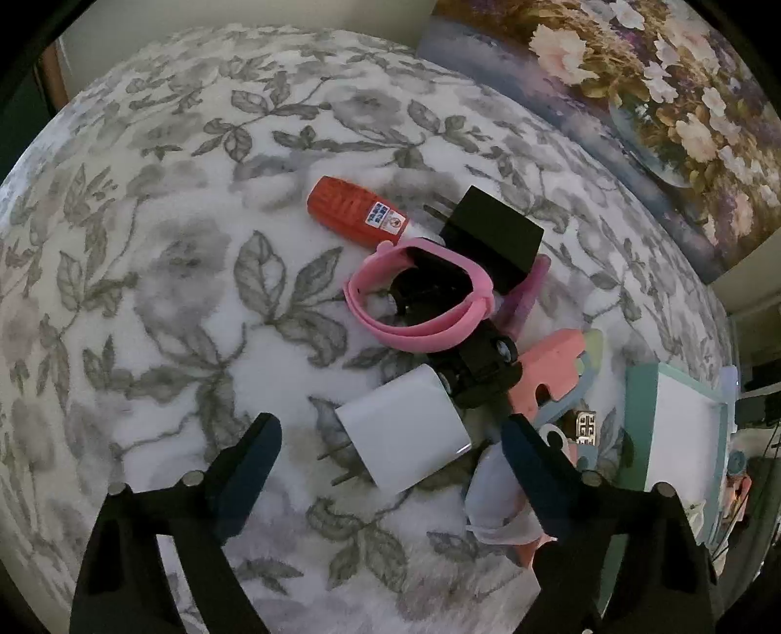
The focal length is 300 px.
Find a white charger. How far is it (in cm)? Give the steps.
Pixel: (405, 430)
Endpoints: (359, 455), (452, 404)
Span in the image = √((452 - 359)² + (455 - 404)²) = 106 px
Real span ≈ 4.0 cm
Distance = focal length × real span / span in the image = 300 × 4.0 / 106 = 11.3 cm
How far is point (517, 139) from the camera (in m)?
0.220
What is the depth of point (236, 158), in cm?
15.0
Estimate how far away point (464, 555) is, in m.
0.122
